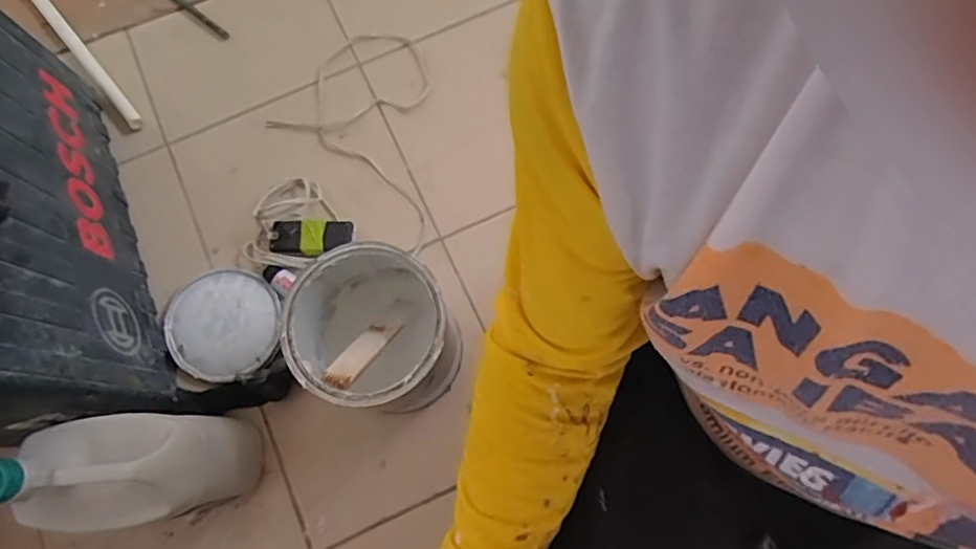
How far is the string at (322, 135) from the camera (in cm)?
88.1
